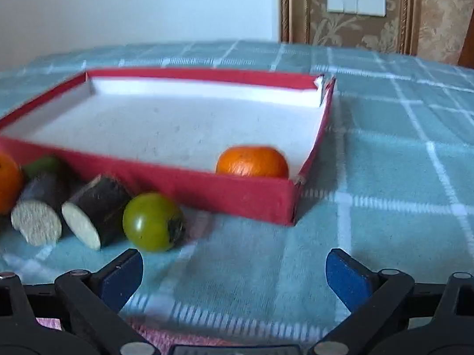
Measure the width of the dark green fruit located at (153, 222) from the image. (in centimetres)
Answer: I'd say 3.4 centimetres.
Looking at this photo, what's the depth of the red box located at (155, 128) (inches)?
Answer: I'd say 12.2 inches.
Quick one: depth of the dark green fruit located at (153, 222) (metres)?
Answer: The camera is 0.169 metres from the dark green fruit located at (153, 222).
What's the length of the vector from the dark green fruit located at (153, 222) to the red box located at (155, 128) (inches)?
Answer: The distance is about 6.3 inches.
